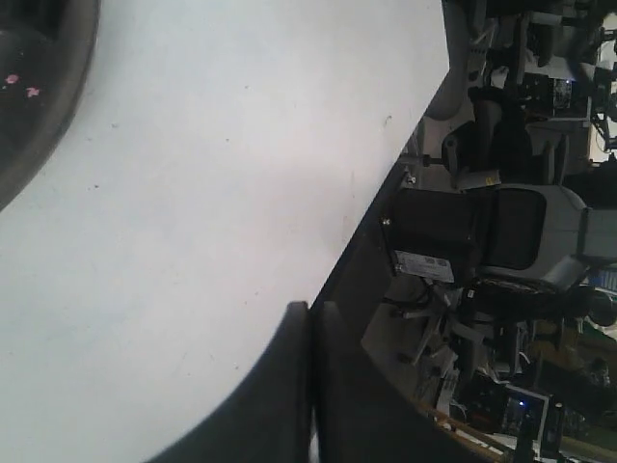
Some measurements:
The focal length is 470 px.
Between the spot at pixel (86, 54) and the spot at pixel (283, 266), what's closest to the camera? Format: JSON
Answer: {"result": "spot at pixel (86, 54)"}
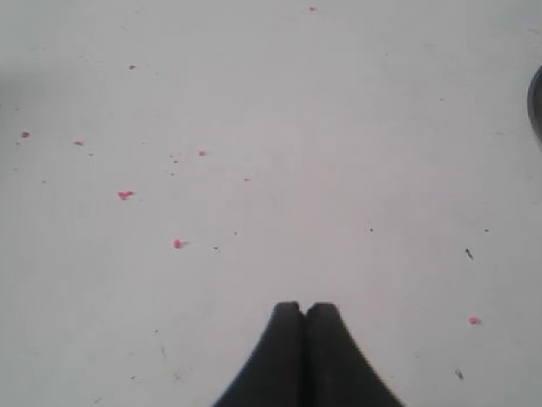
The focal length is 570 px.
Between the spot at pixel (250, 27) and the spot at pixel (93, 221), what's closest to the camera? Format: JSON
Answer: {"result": "spot at pixel (93, 221)"}
